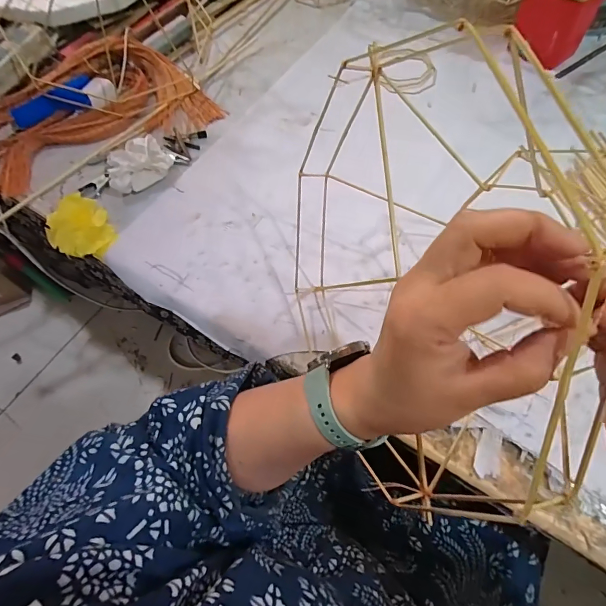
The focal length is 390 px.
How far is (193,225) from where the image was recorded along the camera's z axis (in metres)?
0.549

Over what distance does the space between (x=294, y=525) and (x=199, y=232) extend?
0.388 m

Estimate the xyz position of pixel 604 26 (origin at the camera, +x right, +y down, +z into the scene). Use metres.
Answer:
(0.547, -0.502, 0.677)

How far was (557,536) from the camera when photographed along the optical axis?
1.209ft

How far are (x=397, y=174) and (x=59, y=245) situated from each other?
503 millimetres

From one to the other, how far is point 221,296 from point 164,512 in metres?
0.282

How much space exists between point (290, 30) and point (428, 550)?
0.917 m

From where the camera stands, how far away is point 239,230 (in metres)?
0.544

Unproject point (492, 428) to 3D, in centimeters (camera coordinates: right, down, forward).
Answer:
(19.2, 12.6, 40.3)

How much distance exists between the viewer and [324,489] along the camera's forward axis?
1.598 feet

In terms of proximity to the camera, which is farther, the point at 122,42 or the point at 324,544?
the point at 122,42

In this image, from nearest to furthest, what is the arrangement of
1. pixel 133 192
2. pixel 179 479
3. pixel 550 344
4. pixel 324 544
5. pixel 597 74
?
pixel 550 344, pixel 179 479, pixel 324 544, pixel 133 192, pixel 597 74

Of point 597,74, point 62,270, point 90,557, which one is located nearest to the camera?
point 90,557

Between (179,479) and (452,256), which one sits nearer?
(452,256)

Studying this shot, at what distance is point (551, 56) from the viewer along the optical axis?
0.646 m

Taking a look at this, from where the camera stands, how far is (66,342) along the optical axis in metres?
1.349

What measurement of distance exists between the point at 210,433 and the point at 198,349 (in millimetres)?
1051

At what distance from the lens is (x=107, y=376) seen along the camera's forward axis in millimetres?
1328

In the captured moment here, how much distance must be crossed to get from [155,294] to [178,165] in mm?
228

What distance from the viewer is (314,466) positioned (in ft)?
1.625

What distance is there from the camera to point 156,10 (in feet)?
2.530

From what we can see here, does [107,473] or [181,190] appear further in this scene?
[181,190]

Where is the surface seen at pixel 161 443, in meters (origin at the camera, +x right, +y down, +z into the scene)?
(-0.105, 0.103, 0.296)
